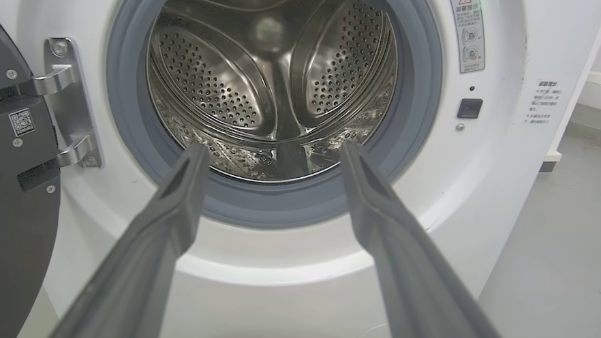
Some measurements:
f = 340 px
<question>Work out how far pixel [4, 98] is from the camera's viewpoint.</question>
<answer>25.3cm</answer>
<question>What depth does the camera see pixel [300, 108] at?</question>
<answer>82.4cm</answer>
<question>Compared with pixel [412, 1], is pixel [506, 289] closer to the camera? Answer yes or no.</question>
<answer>no</answer>
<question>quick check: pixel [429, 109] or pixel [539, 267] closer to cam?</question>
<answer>pixel [429, 109]</answer>
